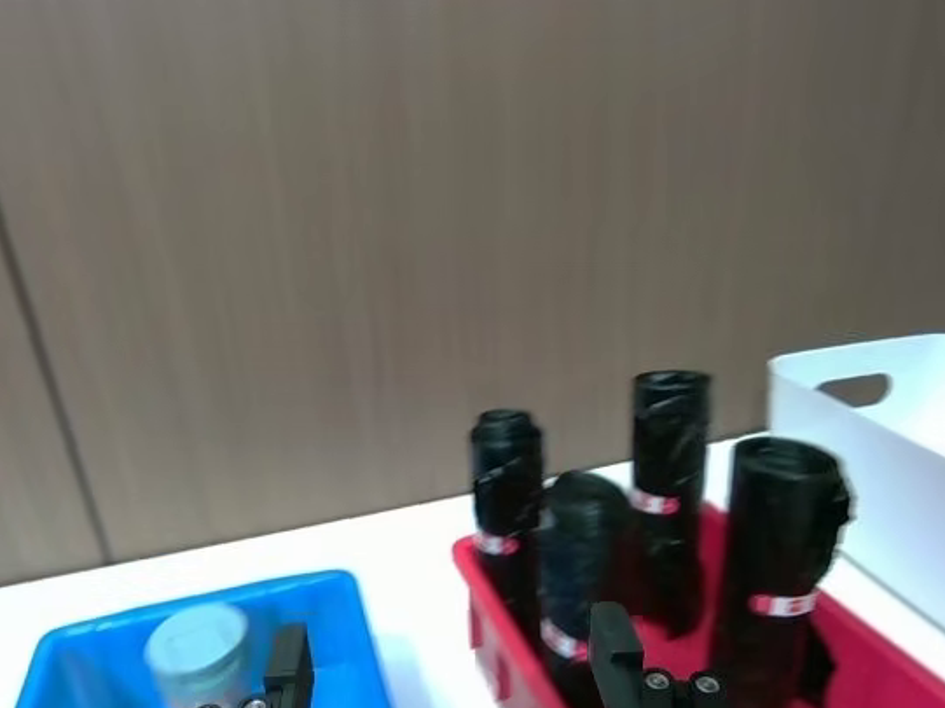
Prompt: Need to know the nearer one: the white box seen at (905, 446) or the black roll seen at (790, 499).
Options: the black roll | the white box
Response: the black roll

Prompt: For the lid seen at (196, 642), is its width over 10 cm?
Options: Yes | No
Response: No

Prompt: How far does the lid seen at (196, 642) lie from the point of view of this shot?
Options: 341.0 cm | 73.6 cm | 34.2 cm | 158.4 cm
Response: 34.2 cm

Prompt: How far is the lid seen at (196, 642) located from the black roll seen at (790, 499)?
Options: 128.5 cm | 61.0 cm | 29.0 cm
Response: 29.0 cm

